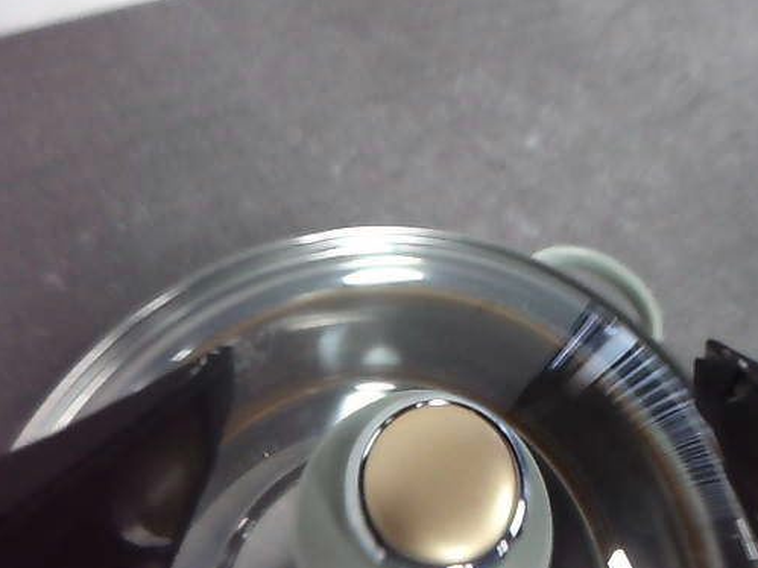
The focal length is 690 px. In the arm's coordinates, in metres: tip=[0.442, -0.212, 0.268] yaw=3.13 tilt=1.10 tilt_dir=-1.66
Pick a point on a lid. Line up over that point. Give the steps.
Lid: at (344, 321)
Where the gripper would land: (434, 486)
Offset right in the picture ≈ -0.033 m
Offset up in the picture ≈ 0.094 m
Picture right, in the arm's axes = (cos(yaw), sin(yaw)) = (cos(3.13), sin(3.13)) = (-1.000, 0.012)
Picture up, in the arm's axes = (-sin(yaw), cos(yaw)) = (-0.012, -1.000)
Move = offset right · picture right + offset up · picture up = -0.033 · (-1.000, 0.012) + 0.094 · (-0.012, -1.000) = (0.032, -0.094) m
New position = tip + move = (0.442, -0.212) + (0.032, -0.094) = (0.474, -0.306) m
Length of the move = √(0.032² + (-0.094)²) = 0.099 m
Lined up already (within 0.02 m)? 0.099 ≥ 0.02, so no
